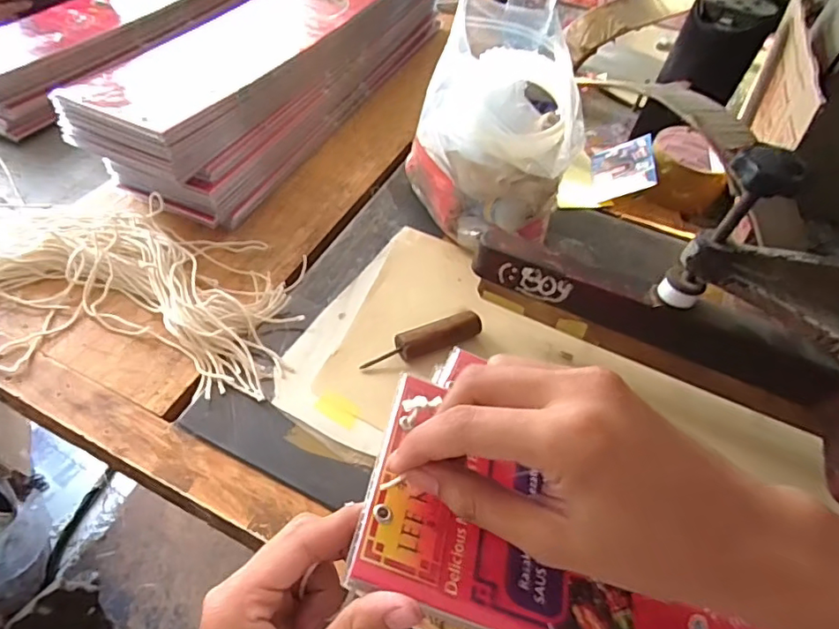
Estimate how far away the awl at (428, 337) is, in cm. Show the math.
Edges: (359, 366), (482, 324)
True span ≈ 9.5 cm
Apparent span = √((482 − 359)² + (366 − 324)²) = 130 px
Focal length ≈ 550 px
Depth = focal length × true span ÷ apparent span = 550 × 9.5 ÷ 130 = 40.2 cm
